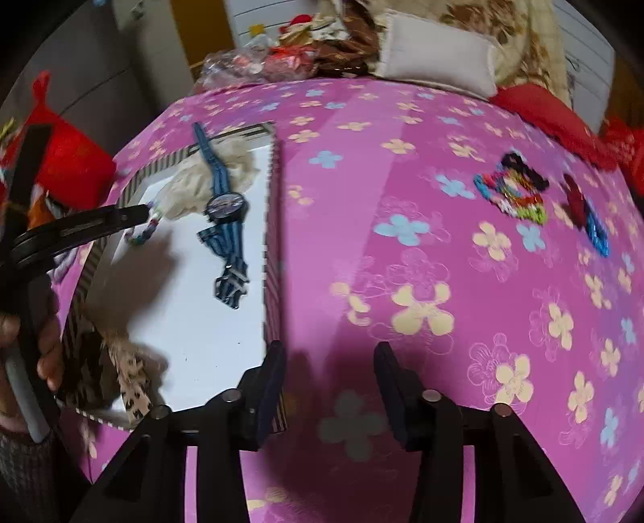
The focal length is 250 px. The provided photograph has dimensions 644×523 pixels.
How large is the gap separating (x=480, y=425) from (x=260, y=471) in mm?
125

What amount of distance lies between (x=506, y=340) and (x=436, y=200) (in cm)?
14.3

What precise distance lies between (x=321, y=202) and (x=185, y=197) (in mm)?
146

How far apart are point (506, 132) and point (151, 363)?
1.986ft

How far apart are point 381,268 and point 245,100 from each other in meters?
0.581

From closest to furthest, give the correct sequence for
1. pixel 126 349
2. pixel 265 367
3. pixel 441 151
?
pixel 265 367, pixel 126 349, pixel 441 151

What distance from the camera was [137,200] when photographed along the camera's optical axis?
26.9 cm

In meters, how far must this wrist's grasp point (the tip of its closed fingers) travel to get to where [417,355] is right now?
0.059

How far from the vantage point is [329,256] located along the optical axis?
0.618 feet

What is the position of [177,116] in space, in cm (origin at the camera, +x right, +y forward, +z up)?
(-39.5, 46.4, 45.4)

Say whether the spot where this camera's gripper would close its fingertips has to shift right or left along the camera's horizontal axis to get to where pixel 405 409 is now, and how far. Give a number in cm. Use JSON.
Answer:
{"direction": "right", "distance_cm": 2.6}

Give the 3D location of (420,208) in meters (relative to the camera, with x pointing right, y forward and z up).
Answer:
(0.087, 0.206, 0.069)

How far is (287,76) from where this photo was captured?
0.573 metres

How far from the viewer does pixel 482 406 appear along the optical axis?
0.120m

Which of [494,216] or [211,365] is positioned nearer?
[211,365]

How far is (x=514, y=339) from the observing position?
0.137 meters

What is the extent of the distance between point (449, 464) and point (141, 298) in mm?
248

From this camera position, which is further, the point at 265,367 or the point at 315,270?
the point at 315,270

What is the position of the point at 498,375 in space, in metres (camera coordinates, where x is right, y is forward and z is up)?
(0.116, 0.127, -0.060)

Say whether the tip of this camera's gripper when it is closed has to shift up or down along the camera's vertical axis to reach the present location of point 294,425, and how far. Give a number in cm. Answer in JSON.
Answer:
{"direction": "down", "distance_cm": 4.6}

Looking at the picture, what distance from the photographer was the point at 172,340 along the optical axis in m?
0.162

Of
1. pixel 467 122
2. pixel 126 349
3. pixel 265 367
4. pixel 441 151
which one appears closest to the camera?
pixel 265 367

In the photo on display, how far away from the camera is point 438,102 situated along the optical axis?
36.6cm

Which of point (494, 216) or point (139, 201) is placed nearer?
point (494, 216)

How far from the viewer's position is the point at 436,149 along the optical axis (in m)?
0.261

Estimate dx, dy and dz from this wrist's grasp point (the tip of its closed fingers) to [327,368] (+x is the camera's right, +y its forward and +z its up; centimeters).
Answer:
(0.1, 1.7, -1.5)

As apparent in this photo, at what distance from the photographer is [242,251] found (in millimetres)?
195
